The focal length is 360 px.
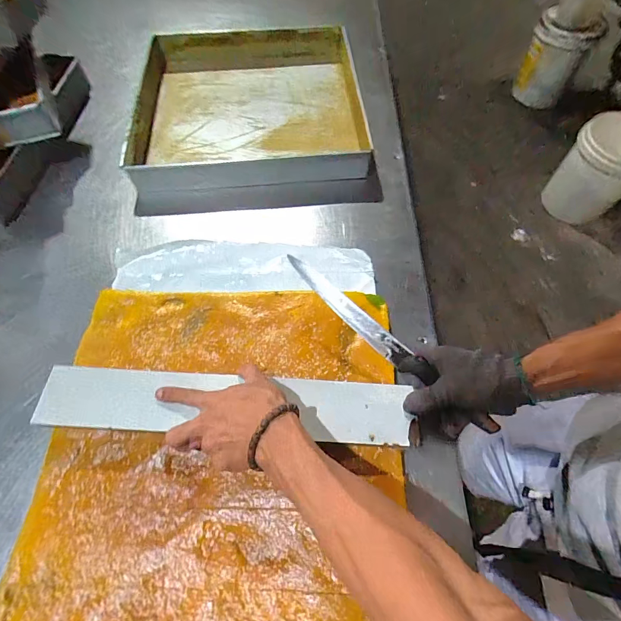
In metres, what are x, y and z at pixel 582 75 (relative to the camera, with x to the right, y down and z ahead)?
(1.440, -1.245, 1.935)

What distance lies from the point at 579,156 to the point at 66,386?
2.050 m

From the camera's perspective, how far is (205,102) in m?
0.807

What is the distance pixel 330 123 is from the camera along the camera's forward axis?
0.763 m

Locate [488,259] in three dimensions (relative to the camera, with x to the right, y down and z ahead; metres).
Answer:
(0.882, -0.254, 1.804)

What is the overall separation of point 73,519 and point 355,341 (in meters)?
0.391

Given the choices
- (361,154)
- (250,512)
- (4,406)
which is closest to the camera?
(250,512)

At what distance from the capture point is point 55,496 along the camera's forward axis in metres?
0.418

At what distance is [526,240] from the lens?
178.2 centimetres

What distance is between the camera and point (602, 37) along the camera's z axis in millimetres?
1881

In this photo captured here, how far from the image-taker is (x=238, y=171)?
660mm

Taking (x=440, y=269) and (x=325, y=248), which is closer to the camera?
(x=325, y=248)

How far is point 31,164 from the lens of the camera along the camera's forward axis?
66.9 cm

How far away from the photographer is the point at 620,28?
6.223 feet

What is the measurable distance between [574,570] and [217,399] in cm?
42.0

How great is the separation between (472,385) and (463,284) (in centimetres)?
152.7

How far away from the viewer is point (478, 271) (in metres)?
1.811

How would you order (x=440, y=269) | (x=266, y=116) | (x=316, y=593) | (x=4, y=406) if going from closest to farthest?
(x=316, y=593)
(x=4, y=406)
(x=266, y=116)
(x=440, y=269)

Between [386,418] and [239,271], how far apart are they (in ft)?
1.060

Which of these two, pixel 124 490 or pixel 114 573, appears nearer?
pixel 114 573

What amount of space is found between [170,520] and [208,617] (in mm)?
100

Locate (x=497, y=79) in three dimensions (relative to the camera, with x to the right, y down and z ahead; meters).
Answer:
(1.120, -1.383, 2.182)

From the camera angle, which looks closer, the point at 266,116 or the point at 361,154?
the point at 361,154
